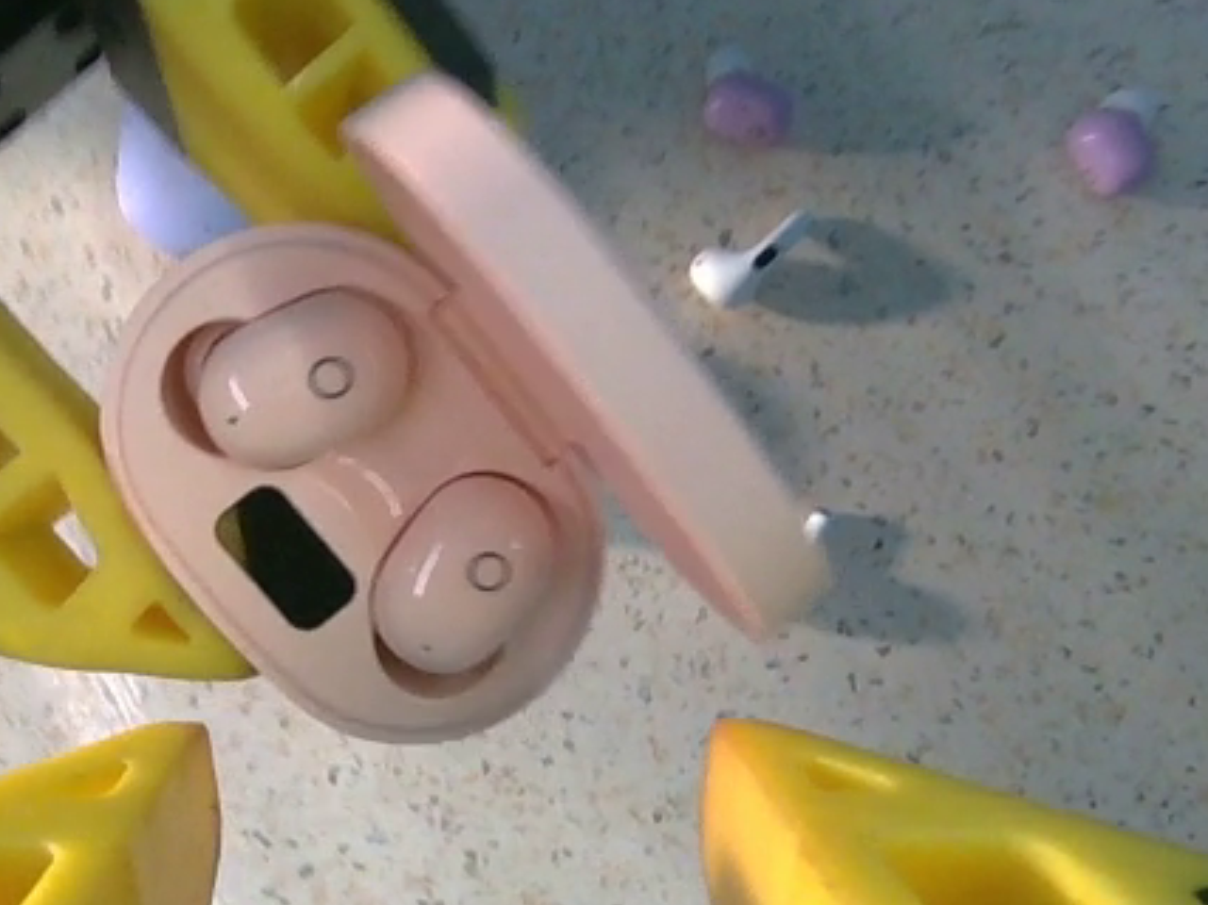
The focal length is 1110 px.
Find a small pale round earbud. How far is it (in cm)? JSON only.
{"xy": [315, 371], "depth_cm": 10.4}
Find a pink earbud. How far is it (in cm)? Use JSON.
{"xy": [468, 569], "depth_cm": 11.0}
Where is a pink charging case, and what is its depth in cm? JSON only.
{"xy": [587, 354], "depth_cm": 8.0}
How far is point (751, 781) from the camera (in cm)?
8.0
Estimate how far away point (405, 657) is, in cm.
11.5
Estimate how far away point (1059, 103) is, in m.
0.274
